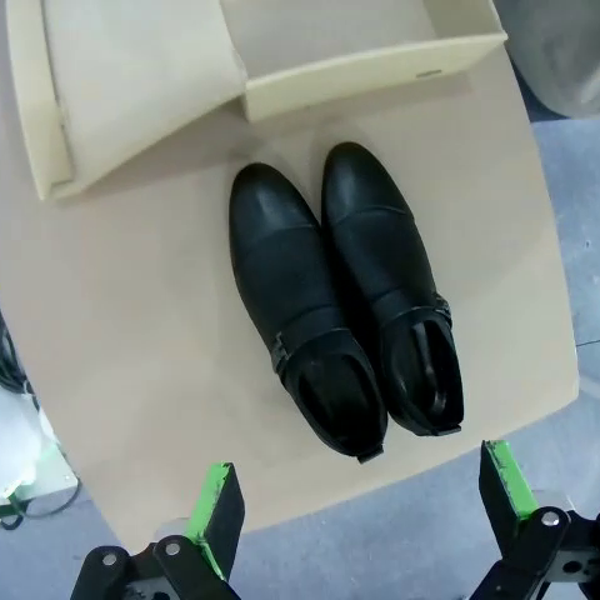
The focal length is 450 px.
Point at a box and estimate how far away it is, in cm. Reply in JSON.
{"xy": [113, 74], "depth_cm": 34.5}
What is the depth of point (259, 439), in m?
0.453
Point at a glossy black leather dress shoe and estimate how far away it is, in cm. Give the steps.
Location: (281, 274)
Endpoints: (245, 169), (353, 455)
Apparent size = sqrt((353 - 245)^2 + (455 - 169)^2) = 306 px
Actual size ≈ 25.9 cm
Depth = focal length * actual size / apparent size = 450 * 25.9 / 306 = 38.1 cm
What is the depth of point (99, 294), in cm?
39.1
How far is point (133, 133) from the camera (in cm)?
36.4
